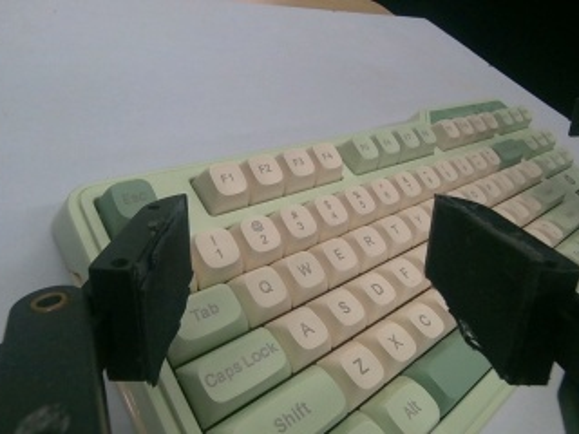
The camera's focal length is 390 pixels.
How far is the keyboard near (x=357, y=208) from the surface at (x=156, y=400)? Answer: ~0.111 m
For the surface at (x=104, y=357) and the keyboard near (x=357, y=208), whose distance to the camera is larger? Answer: the keyboard near (x=357, y=208)
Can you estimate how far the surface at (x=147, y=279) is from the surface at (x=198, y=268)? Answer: ~0.058 m
